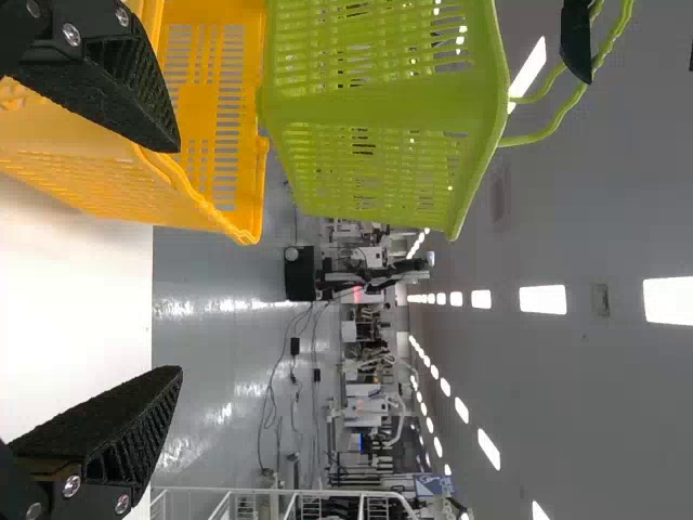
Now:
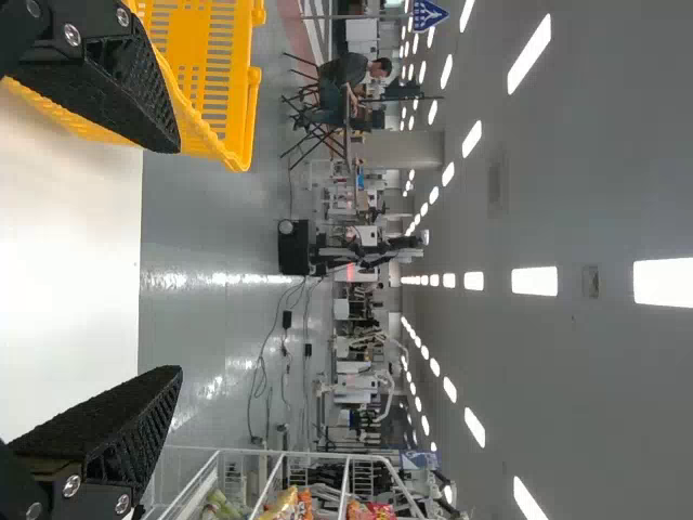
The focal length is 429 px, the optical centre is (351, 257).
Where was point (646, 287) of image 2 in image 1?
[659, 306]
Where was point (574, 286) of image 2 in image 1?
[583, 305]
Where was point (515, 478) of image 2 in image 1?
[534, 503]
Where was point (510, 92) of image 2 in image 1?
[509, 112]
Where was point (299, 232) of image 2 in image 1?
[305, 258]
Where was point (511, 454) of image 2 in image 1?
[527, 476]
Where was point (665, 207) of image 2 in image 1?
[671, 225]
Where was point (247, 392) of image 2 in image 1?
[257, 423]
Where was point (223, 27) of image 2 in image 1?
[231, 99]
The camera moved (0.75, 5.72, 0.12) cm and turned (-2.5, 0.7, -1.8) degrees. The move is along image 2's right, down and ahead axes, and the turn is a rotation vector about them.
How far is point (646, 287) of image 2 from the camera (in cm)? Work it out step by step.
In image 1: (659, 306)
Lens distortion: small
Without the rotation = (659, 306) rotated by (2.5, -0.7, 1.8) degrees = (648, 296)
Parallax in y = 296 - 287 = 9 px, too small to triangulate
Depth ≈ 259.9 cm
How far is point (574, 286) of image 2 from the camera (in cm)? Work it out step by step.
In image 1: (583, 305)
Lens distortion: small
Without the rotation = (583, 305) rotated by (2.5, -0.7, 1.8) degrees = (574, 293)
Parallax in y = 293 - 286 = 7 px, too small to triangulate
Depth ≈ 357.7 cm
